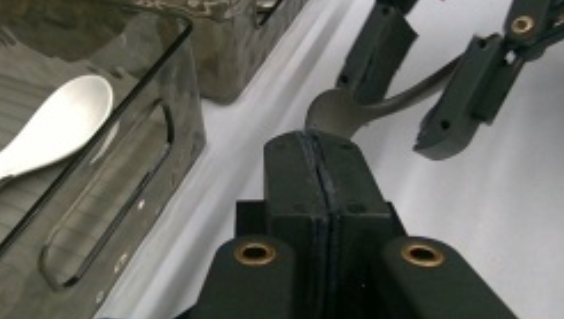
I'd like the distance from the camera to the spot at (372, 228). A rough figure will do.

Depth: 3 inches.

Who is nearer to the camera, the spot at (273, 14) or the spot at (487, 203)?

It looks like the spot at (487, 203) is nearer.

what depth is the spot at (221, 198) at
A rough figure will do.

The depth is 10 inches.

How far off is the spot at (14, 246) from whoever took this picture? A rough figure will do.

Maybe 6 inches.

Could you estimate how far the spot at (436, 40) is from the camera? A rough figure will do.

I'd say 13 inches.

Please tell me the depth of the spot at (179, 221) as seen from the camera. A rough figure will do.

Roughly 9 inches from the viewpoint.

